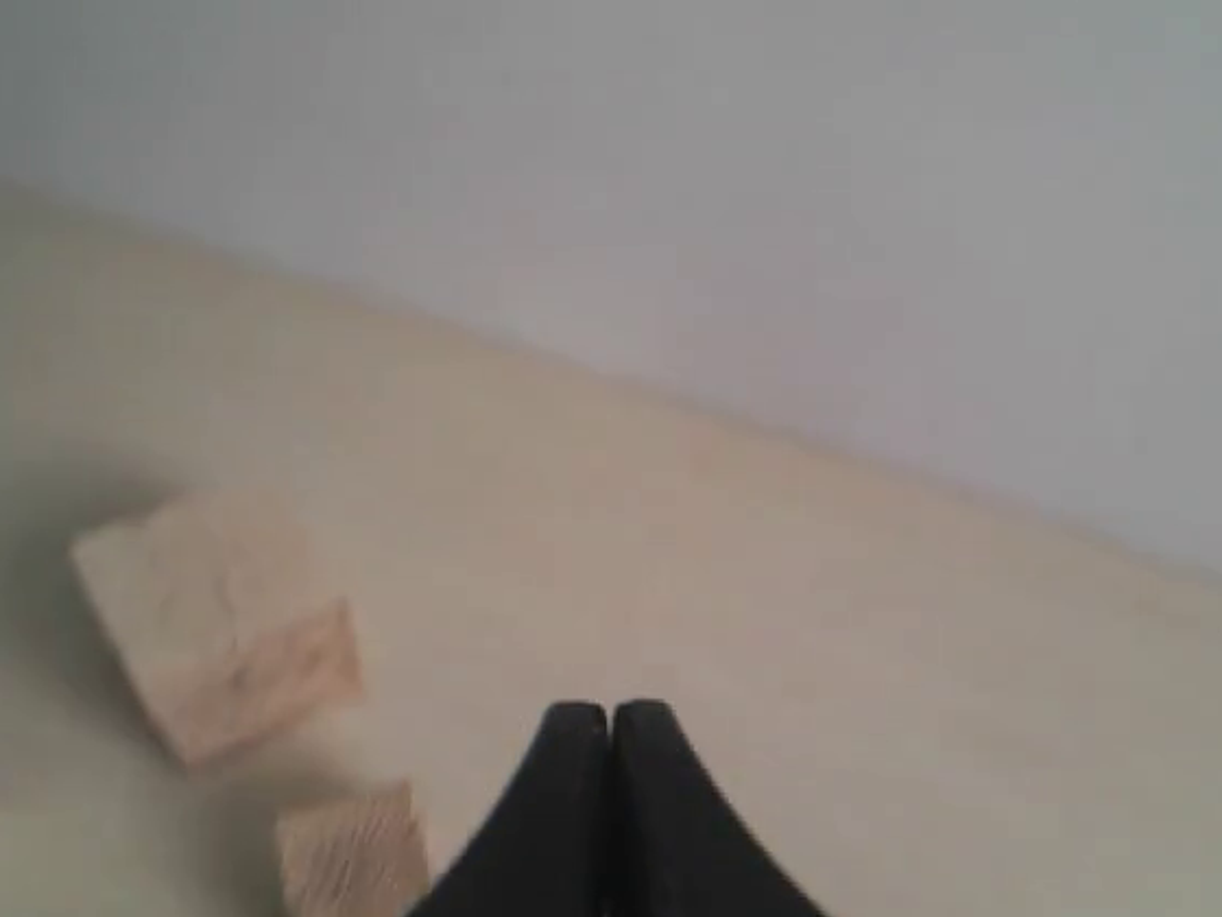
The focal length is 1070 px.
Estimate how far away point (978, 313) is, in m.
0.434
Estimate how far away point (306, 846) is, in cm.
35.7
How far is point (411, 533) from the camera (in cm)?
50.5
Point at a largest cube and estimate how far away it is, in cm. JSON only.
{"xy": [225, 621], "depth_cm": 38.7}
